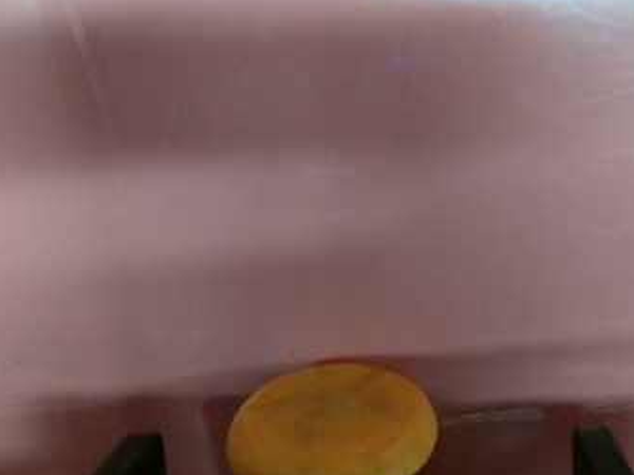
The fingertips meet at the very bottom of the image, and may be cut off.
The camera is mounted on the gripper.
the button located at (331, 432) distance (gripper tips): 1.1 in
